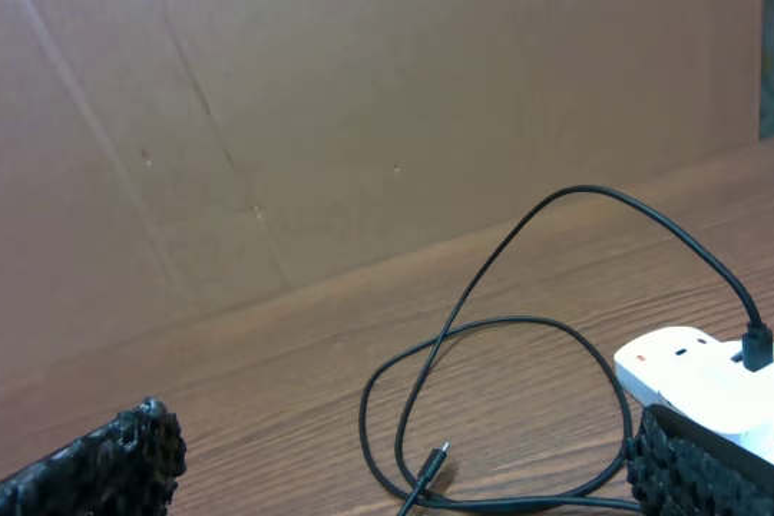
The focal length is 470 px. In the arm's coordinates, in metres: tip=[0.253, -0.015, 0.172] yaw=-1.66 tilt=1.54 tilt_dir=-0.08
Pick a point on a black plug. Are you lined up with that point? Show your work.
Black plug: at (757, 344)
Where the gripper would land if it went straight down: below the picture
Gap right in the picture ≈ 0.145 m
Gap up in the picture ≈ 0.119 m
Picture right, in the arm's axes = (cos(yaw), sin(yaw)) = (cos(-1.66), sin(-1.66)) = (-0.089, -0.996)
Picture up, in the arm's axes = (-sin(yaw), cos(yaw)) = (0.996, -0.089)
Move = gap right × picture right + gap up × picture up = 0.145 × (-0.089, -0.996) + 0.119 × (0.996, -0.089) = (0.106, -0.155) m
Goal = tip + move = (0.253, -0.015) + (0.106, -0.155) = (0.359, -0.170) m
Length of the move = √(0.106² + (-0.155)²) = 0.188 m
Lined up (within 0.02 m)? 0.188 ≥ 0.02, so no
